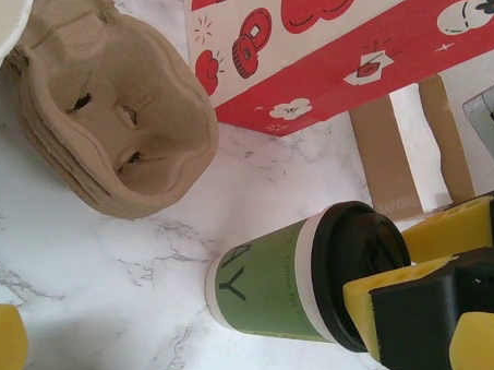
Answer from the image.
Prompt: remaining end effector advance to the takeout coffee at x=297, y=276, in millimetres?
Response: About 121 millimetres along the axis.

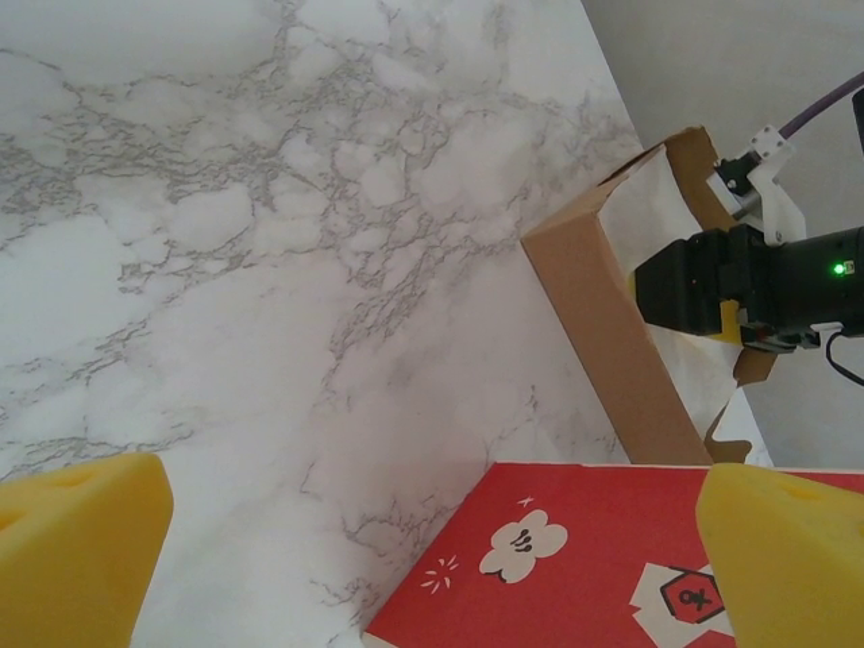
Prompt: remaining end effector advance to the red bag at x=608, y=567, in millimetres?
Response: About 48 millimetres along the axis.

